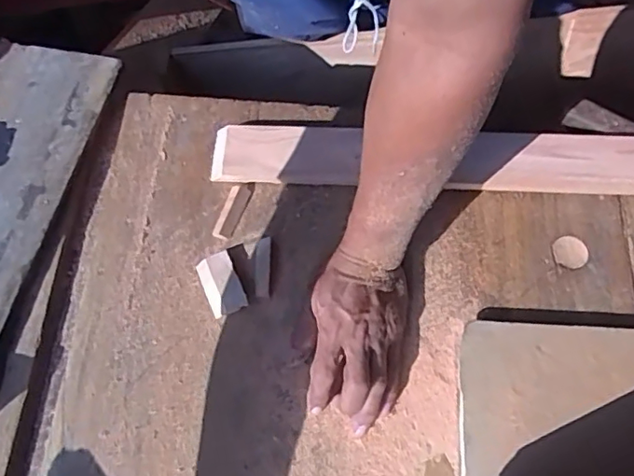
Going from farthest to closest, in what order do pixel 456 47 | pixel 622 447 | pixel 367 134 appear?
1. pixel 622 447
2. pixel 367 134
3. pixel 456 47

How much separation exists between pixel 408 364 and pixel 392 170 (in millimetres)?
200

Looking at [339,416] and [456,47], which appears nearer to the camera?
[456,47]

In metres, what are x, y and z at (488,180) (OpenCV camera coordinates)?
(0.173, -0.058, 0.576)

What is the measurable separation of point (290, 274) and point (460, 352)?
176 millimetres

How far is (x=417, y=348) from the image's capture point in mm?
531

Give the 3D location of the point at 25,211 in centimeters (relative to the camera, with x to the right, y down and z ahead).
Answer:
(-29.4, -2.7, 58.1)

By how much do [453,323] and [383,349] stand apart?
3.32 inches

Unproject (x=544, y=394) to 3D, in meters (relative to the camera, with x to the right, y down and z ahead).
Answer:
(0.198, 0.135, 0.494)

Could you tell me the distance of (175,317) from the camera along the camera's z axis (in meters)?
0.54

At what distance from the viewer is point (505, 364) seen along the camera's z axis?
0.50 meters

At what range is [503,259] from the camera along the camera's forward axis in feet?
1.86

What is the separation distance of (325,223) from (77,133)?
0.928 feet

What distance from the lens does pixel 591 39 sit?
91.2 centimetres

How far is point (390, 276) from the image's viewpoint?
20.61 inches

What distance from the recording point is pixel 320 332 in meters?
0.49

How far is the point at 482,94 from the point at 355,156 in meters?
0.26

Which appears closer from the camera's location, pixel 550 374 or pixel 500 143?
pixel 550 374

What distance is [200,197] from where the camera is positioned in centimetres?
59.4

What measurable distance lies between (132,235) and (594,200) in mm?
474

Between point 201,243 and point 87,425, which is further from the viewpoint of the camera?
point 201,243

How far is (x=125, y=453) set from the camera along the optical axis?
500mm

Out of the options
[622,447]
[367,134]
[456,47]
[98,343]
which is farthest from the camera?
[98,343]
